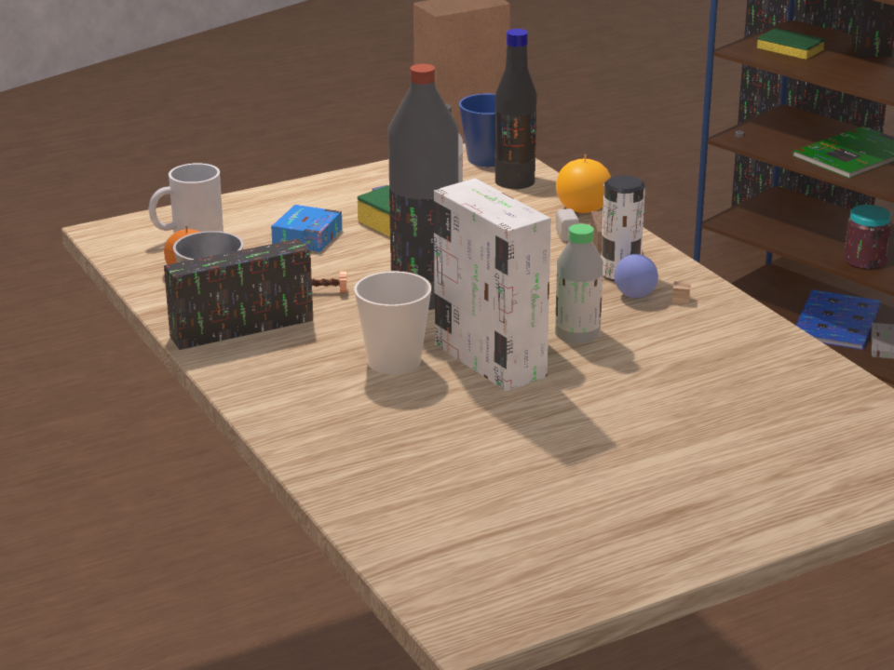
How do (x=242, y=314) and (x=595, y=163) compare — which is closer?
(x=242, y=314)

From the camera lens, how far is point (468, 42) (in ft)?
14.931

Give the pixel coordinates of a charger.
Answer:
[564, 221]

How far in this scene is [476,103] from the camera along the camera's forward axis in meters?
2.749

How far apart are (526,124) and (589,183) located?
149 mm

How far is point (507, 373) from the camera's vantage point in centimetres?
211.0

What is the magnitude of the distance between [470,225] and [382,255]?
1.274 feet

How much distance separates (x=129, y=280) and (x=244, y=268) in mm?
251

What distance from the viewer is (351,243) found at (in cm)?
248.8

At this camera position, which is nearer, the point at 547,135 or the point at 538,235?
the point at 538,235

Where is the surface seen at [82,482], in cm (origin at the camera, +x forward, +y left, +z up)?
(331.5, 67.2, -27.2)

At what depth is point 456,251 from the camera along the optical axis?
2.123 m

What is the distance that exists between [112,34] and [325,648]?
2.958 meters

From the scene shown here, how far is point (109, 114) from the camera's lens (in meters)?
4.975

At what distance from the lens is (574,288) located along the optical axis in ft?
7.195

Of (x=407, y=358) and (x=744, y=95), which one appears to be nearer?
(x=407, y=358)

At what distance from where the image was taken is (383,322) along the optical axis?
2116 mm

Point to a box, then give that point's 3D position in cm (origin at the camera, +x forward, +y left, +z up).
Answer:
(238, 293), at (221.7, 25.7, 5.1)

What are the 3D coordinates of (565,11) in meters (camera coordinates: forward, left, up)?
(5.772, -0.381, 1.039)
